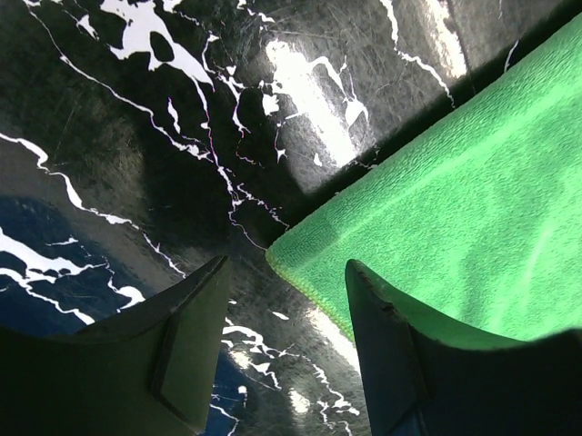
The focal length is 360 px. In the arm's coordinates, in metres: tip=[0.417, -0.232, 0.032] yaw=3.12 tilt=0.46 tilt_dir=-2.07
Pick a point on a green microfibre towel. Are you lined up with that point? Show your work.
Green microfibre towel: pixel (467, 220)
Where the gripper would land: (282, 252)
Gap right in the picture ~ 0.092 m
Gap up in the picture ~ 0.010 m
Picture right, in the arm's axes = (cos(yaw), sin(yaw)) = (cos(3.12), sin(3.12)) = (-1.000, 0.022)
Picture up, in the arm's axes = (-sin(yaw), cos(yaw)) = (-0.022, -1.000)
Move = gap right * picture right + gap up * picture up = 0.092 * (-1.000, 0.022) + 0.010 * (-0.022, -1.000) = (-0.092, -0.008) m
New position = tip + move = (0.417, -0.232) + (-0.092, -0.008) = (0.325, -0.240) m
Distance to move = sqrt((-0.092)**2 + (-0.008)**2) = 0.092 m
Lined up (within 0.02 m)? 0.092 >= 0.02, so no
